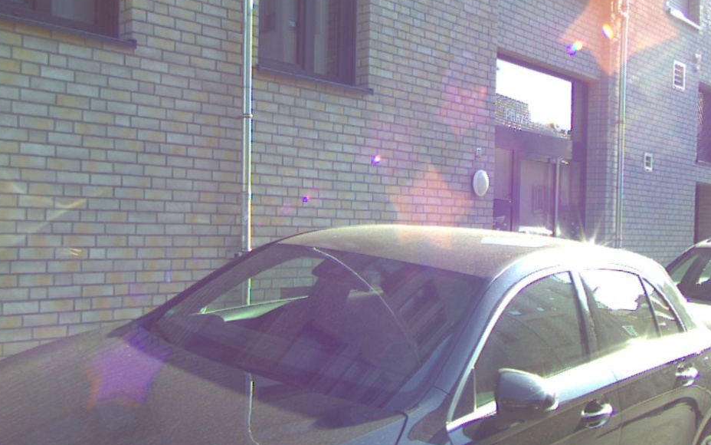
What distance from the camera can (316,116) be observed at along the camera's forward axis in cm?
653

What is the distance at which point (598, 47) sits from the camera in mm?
10884

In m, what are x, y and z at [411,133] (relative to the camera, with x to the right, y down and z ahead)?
(0.50, -0.82, 7.58)

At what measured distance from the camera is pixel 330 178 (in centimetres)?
670

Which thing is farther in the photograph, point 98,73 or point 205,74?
point 205,74

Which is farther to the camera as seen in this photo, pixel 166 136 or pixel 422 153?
pixel 422 153

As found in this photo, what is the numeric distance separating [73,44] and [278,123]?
6.27 feet

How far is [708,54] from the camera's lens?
14.0 m

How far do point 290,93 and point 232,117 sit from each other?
668mm

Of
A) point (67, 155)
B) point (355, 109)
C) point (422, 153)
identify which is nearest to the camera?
point (67, 155)

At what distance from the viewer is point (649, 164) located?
40.0ft

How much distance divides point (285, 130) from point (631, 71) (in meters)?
7.04

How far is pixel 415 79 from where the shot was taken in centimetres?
761

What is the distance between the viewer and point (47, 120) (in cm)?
458

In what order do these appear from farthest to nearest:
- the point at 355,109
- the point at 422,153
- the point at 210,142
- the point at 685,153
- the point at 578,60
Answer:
the point at 685,153, the point at 578,60, the point at 422,153, the point at 355,109, the point at 210,142

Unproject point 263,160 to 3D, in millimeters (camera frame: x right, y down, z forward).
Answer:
(-746, -472, 6022)

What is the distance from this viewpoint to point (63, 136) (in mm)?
4671

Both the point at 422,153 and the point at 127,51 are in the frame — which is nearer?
the point at 127,51

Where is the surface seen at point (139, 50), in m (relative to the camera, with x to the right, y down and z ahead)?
(-1.50, -1.15, 5.12)

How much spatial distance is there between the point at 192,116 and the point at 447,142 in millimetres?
3292

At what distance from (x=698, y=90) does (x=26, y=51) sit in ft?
39.1

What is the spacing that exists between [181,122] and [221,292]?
2329mm

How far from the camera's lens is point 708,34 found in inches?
549
